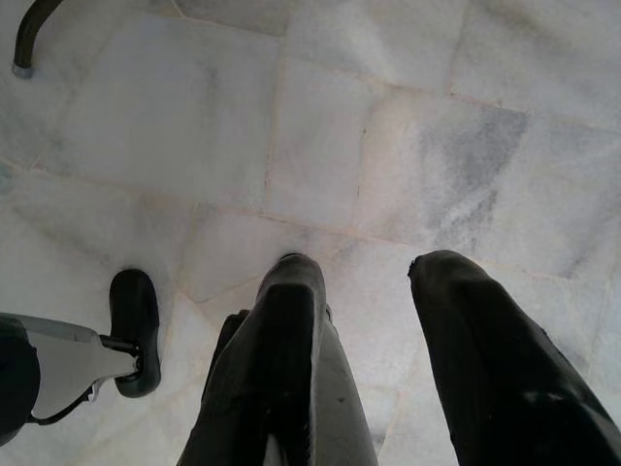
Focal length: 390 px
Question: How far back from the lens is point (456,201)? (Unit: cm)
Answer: about 63.1 centimeters

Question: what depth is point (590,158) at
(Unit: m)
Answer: about 0.637 meters

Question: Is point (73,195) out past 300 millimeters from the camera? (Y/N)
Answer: Y

